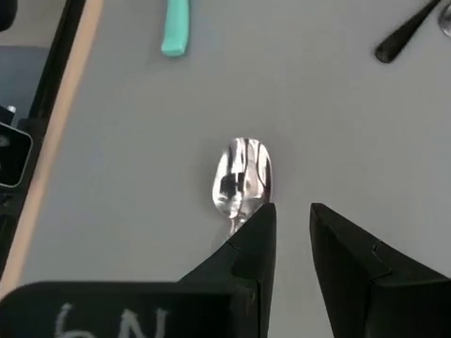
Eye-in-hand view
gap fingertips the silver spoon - 10.4 centimetres
